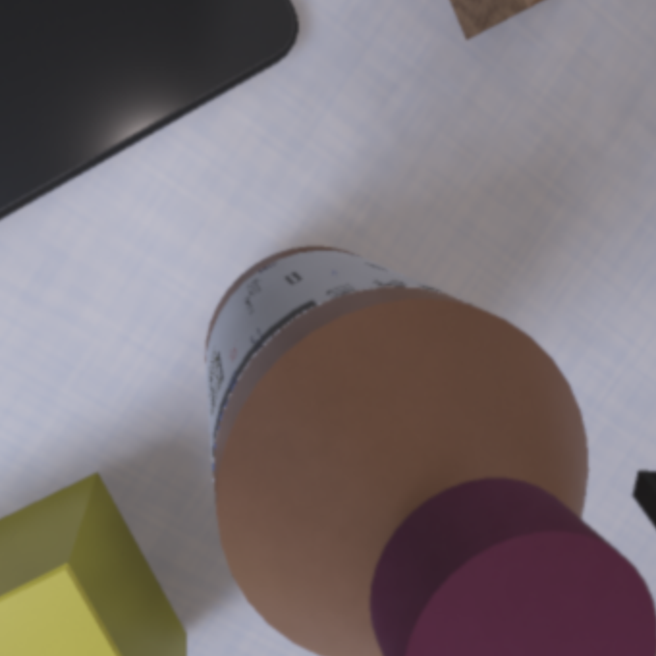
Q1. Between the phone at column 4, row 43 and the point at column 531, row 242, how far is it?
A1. 16.2 cm.

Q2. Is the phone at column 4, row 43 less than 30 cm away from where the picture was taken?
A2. Yes.

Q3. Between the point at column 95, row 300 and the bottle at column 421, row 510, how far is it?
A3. 13.3 cm.

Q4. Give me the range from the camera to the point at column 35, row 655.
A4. 15.2 cm.

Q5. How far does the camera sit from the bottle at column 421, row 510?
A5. 8.2 cm.

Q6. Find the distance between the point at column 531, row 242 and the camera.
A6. 20.9 cm.

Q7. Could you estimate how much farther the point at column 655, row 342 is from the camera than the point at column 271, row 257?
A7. 3.7 cm.

